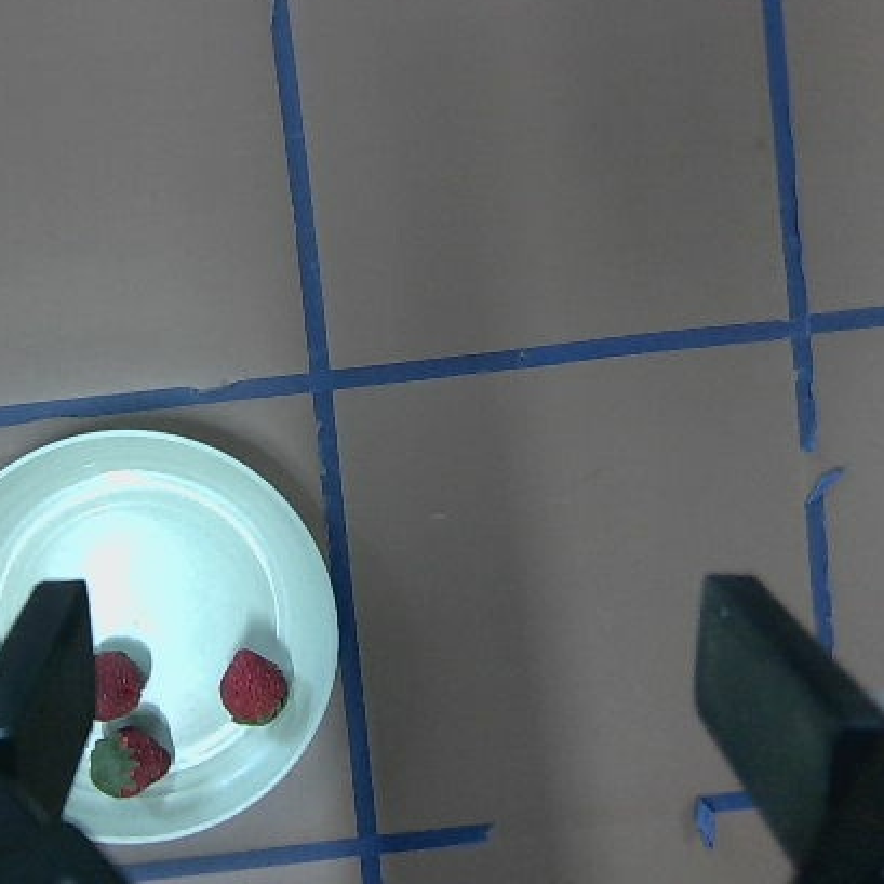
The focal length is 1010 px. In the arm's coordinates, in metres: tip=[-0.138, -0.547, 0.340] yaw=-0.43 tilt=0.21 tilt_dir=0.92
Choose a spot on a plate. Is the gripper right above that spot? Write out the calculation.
Plate: pixel (199, 560)
Spot straight below the gripper: (329, 438)
Error right in the picture ≈ -0.064 m
Error up in the picture ≈ -0.058 m
Picture right, in the arm's axes = (cos(yaw), sin(yaw)) = (cos(-0.43), sin(-0.43)) = (0.909, -0.417)
Picture up, in the arm's axes = (-sin(yaw), cos(yaw)) = (0.417, 0.909)
Move = error right · picture right + error up · picture up = -0.064 · (0.909, -0.417) + (-0.058) · (0.417, 0.909) = (-0.082, -0.026) m
Target = tip + move = (-0.138, -0.547) + (-0.082, -0.026) = (-0.220, -0.573) m
Length of the move = √((-0.082)² + (-0.026)²) = 0.086 m
Lined up (within 0.02 m)? 0.086 ≥ 0.02, so no
